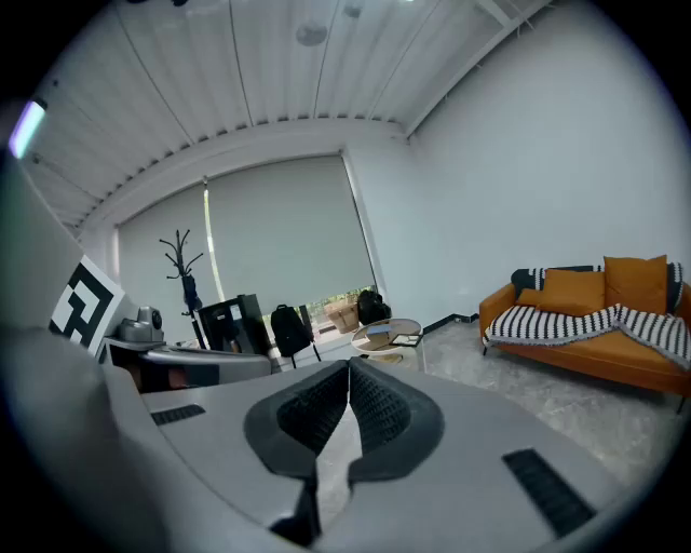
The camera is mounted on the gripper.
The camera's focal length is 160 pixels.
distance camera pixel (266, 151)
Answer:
approximately 5.6 feet
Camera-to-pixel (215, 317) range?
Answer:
approximately 3.6 feet
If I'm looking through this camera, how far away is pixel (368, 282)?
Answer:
approximately 6.9 feet
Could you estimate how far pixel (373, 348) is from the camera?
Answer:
approximately 4.0 feet
